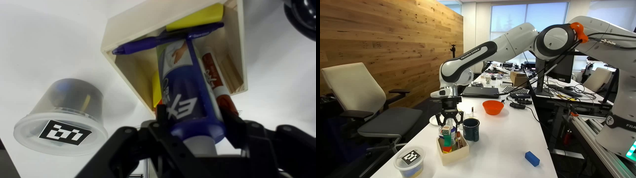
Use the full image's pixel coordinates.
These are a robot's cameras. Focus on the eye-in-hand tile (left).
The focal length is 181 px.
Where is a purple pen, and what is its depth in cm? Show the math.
Pixel: (153, 42)
Opposite edges: (113, 50), (224, 24)
Span in pixels = sqrt((224 - 113)^2 + (50 - 24)^2) = 114 px
Actual span: about 12.6 cm
Depth = focal length * actual span / span in pixels = 181 * 12.6 / 114 = 20.0 cm
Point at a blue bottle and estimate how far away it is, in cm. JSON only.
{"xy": [182, 93], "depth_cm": 15.4}
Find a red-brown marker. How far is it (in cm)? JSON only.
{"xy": [214, 76], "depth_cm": 20.3}
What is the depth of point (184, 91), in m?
0.155
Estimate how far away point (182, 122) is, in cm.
13.8
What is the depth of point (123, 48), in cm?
17.6
